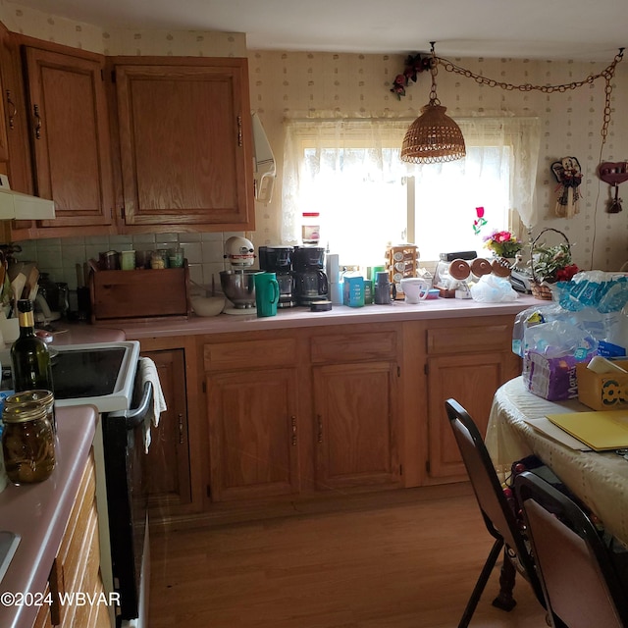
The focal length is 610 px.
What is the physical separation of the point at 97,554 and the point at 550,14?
2.74 m

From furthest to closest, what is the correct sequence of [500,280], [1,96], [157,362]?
1. [500,280]
2. [157,362]
3. [1,96]

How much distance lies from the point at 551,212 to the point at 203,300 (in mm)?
2124

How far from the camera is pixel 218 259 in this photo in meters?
3.08

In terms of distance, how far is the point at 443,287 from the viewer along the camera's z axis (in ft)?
10.5

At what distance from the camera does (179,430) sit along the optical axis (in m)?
2.62

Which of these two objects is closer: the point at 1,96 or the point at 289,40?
the point at 1,96

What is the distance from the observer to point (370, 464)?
2836 mm

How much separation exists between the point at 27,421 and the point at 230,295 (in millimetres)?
1828

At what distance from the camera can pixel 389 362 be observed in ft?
9.18

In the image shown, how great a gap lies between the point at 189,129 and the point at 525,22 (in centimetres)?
159

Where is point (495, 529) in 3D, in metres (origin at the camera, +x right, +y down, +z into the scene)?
(0.52, 0.62, 1.76)

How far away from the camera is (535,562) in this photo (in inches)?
56.2

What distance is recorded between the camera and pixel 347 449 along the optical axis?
280 cm

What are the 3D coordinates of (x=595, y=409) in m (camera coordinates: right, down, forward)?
(0.78, 0.27, 1.71)

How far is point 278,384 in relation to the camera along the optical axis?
2.70 meters

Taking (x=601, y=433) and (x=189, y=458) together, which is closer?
(x=601, y=433)

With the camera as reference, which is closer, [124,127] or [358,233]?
[124,127]

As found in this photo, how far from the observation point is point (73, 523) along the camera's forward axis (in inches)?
46.8

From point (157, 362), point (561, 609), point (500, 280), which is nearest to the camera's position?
point (561, 609)

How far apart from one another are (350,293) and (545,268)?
3.18 feet

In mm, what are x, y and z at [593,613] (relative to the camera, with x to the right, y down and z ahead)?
(543, 583, 1189)

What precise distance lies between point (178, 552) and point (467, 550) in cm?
117
